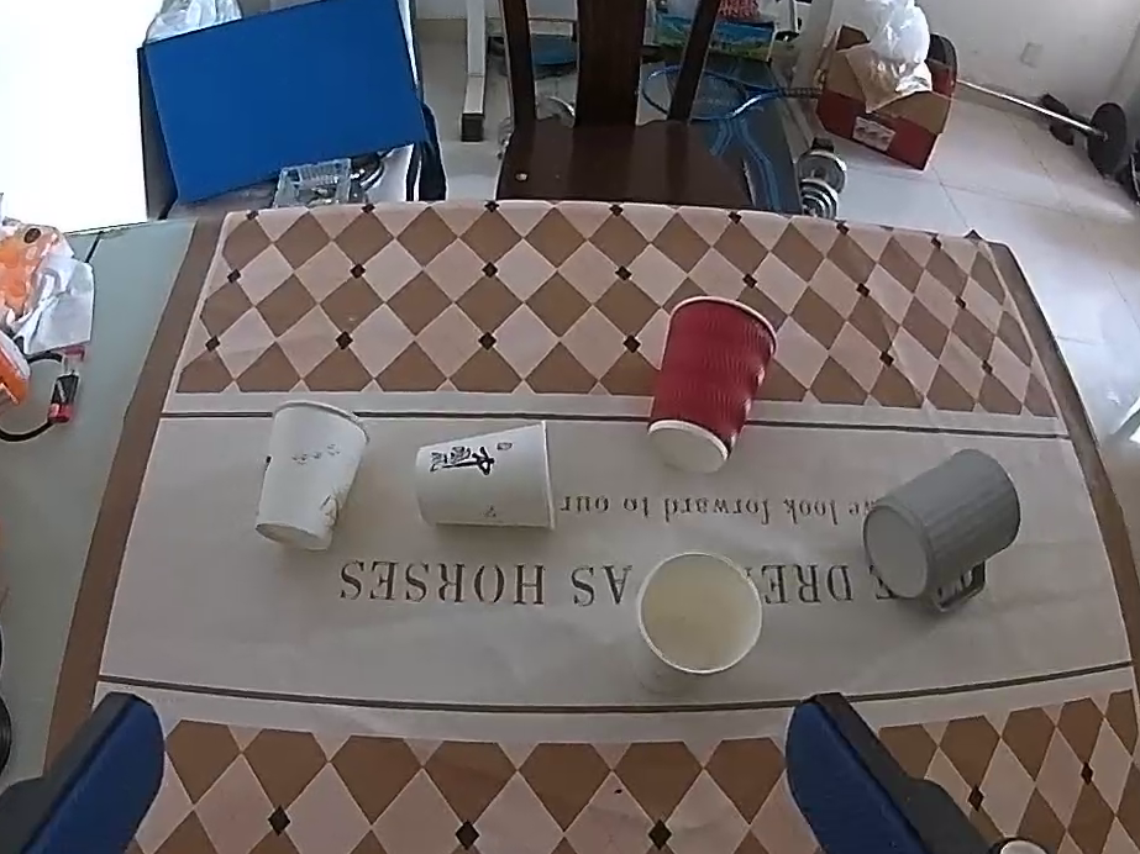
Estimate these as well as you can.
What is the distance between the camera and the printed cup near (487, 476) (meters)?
0.500 m

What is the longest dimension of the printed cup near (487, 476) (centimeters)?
9.2 cm

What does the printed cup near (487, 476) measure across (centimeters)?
6.1 cm

